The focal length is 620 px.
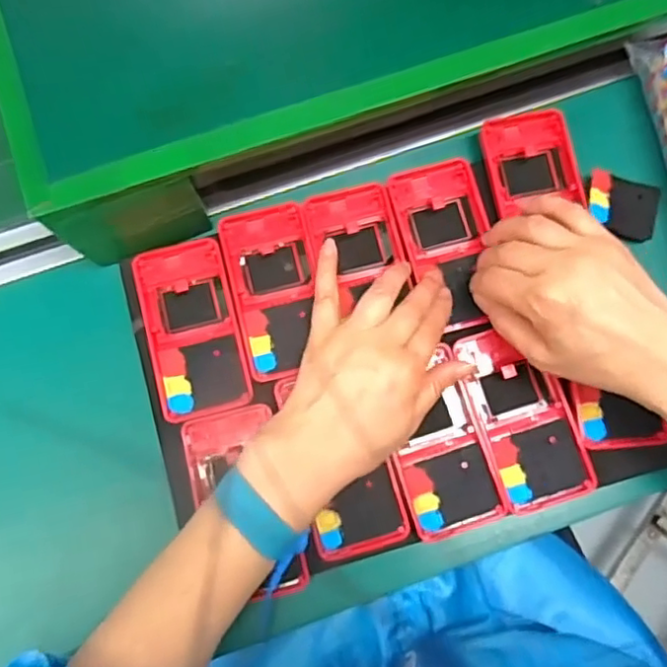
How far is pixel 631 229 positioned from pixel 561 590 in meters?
0.284

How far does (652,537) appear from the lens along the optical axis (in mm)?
1064

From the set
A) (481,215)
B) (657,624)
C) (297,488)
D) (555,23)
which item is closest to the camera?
(297,488)

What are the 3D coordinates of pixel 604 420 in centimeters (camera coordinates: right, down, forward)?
(18.4, 5.9, 42.5)

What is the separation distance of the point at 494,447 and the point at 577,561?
190 millimetres

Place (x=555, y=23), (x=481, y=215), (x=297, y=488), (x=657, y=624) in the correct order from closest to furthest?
(x=297, y=488) → (x=555, y=23) → (x=481, y=215) → (x=657, y=624)

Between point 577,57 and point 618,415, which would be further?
point 577,57

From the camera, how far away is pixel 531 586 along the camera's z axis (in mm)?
491

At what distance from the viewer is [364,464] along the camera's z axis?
0.372 m

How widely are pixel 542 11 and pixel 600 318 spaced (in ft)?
0.663

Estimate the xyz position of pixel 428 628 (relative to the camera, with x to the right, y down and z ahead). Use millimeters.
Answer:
(69, 214, 454)

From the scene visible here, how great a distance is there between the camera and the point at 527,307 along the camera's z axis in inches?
14.71

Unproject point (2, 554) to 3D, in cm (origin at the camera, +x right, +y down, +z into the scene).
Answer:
(-43.6, 29.0, 82.2)

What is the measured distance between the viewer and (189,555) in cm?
36.0

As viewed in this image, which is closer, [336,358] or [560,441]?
[336,358]

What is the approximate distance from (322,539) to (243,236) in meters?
0.220

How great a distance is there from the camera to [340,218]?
18.04 inches

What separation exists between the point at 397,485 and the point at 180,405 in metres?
0.158

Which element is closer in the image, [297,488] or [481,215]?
[297,488]

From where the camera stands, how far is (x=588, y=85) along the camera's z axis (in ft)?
1.640

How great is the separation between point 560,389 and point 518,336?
2.31 inches

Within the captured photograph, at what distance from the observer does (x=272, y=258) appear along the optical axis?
0.459 m

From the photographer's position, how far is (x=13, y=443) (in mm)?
847
